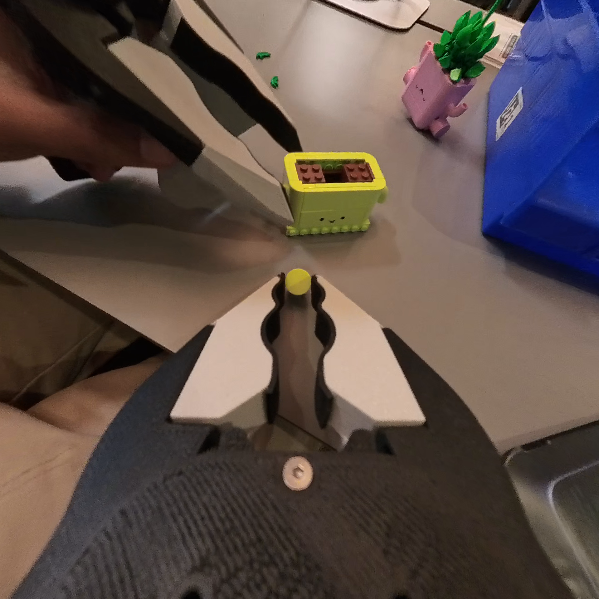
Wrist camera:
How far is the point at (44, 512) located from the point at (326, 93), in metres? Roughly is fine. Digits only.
0.40

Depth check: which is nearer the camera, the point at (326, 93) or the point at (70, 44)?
point at (70, 44)

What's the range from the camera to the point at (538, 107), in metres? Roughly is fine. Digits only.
0.19

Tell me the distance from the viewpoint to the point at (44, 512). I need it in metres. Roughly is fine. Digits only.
0.14

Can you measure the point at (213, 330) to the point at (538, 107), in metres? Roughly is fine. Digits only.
0.28

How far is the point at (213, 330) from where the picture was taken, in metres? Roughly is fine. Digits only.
0.09

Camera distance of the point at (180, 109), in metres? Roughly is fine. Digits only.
0.10

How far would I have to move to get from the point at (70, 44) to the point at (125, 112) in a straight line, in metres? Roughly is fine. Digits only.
0.02

